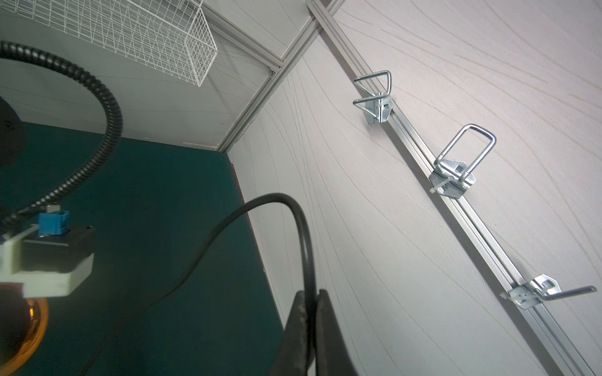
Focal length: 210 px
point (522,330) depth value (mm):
347
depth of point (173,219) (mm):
584
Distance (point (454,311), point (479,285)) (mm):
68
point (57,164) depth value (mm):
467
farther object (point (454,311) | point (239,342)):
point (239,342)
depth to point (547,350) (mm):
328
